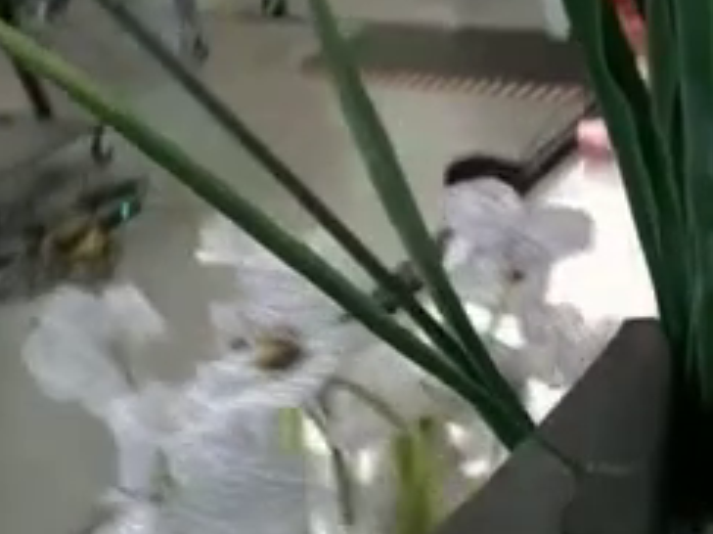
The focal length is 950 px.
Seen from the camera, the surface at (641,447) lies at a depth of 0.07 m.
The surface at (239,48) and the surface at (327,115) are 1.17 m apart.
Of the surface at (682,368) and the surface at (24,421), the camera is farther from the surface at (24,421).
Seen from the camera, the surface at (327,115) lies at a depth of 3.67 m.
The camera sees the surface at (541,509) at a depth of 0.06 m.
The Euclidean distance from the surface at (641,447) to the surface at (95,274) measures 3.12 m.
